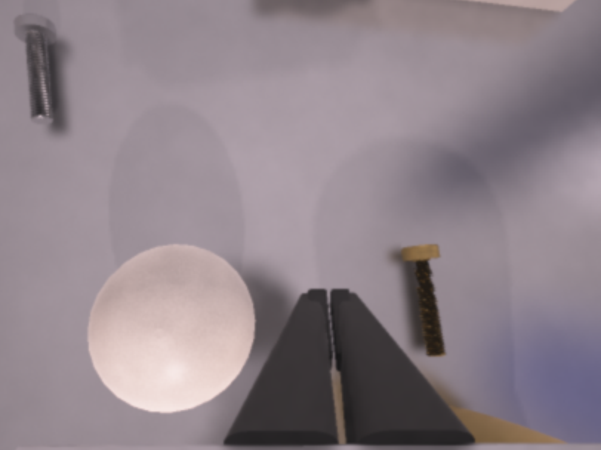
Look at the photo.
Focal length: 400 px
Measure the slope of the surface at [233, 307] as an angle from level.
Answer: roughly 52°
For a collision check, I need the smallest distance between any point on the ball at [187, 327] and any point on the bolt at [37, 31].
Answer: roughly 3.6 in
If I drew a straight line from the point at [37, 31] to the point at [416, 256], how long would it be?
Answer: roughly 8.9 in
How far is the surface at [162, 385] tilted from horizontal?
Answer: roughly 34°
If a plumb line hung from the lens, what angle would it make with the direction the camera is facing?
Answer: roughly 11°
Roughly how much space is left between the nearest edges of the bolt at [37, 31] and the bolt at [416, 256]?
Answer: roughly 7.6 in
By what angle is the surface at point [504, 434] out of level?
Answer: roughly 86°
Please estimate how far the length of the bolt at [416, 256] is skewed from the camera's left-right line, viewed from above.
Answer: roughly 84°
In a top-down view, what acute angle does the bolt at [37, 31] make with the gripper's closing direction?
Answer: roughly 81°
